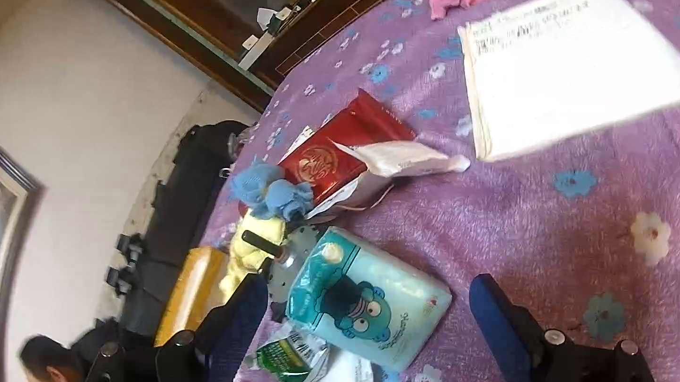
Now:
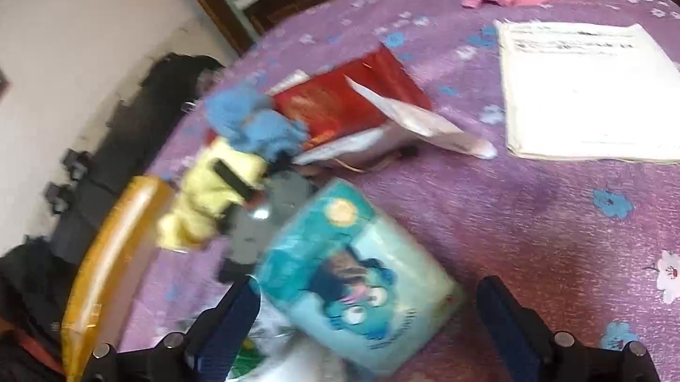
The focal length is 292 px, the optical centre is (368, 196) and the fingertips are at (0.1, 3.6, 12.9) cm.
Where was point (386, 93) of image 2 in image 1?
[372, 134]
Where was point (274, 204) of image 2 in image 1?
[297, 253]
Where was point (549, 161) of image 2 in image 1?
[515, 157]
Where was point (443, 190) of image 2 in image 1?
[431, 208]
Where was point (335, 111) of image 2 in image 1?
[332, 163]
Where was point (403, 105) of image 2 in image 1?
[379, 147]
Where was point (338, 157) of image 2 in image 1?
[337, 205]
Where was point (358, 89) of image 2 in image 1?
[338, 146]
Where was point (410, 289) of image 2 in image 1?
[398, 299]
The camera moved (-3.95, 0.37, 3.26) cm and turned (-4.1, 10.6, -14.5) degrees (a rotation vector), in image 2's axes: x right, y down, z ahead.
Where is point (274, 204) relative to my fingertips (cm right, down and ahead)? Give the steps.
Match in image 1: (297, 253)
Lens distortion: small
Corrected for the turn = (297, 253) rotated by (4.1, -10.6, 14.5) degrees = (227, 207)
Shift in x = 227 - 274 = -47 px
Pixels from centre = 227 - 368 = -141 px
Depth = (focal length * move right - pixels from centre * move ahead) / shift = (292 * (-3.95) - (-141) * 3.26) / (-47) = (-1153.4 - (-459.66)) / (-47) = -693.74 / (-47) = 14.8 cm
Right of the camera: about -4.9 cm
Down from the camera: about 0.4 cm
Offset = (right, down, depth) - fingertips = (-4.9, 0.4, 14.8) - (0.1, 3.6, 12.9) = (-5.0, -3.2, 1.9) cm
Would closing now pinch that exact spot? no
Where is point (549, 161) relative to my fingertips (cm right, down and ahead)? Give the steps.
Match in image 1: (515, 157)
Lens distortion: too large to triangulate
Depth: about 14.6 cm
Right of the camera: about 10.5 cm
Down from the camera: about -2.0 cm
Offset = (right, down, depth) - fingertips = (10.5, -2.0, 14.6) - (0.1, 3.6, 12.9) = (10.4, -5.6, 1.7) cm
Would closing now pinch that exact spot? no
